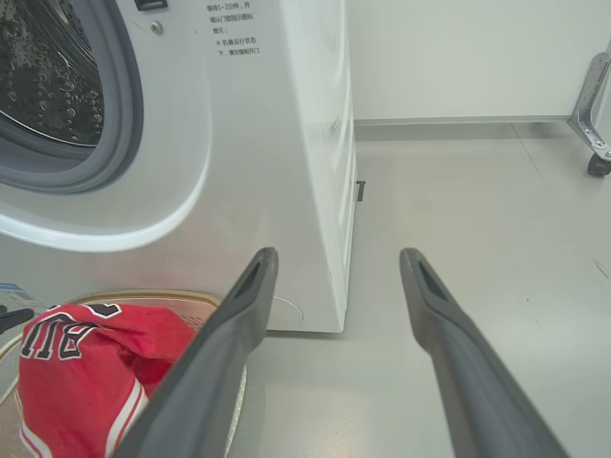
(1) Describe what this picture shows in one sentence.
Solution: A gripper points down at a pale floor beside a white front-loading washing machine, with a red garment with black and white lettering in a basket in front of it.
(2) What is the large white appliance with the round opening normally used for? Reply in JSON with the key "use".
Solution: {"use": "washing clothes"}
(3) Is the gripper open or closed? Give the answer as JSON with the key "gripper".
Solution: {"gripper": "open"}
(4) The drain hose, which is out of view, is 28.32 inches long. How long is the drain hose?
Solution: 28.32 inches
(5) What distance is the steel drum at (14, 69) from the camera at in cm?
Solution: Close to 46cm.
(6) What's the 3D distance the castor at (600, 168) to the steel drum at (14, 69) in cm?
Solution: Roughly 111cm.
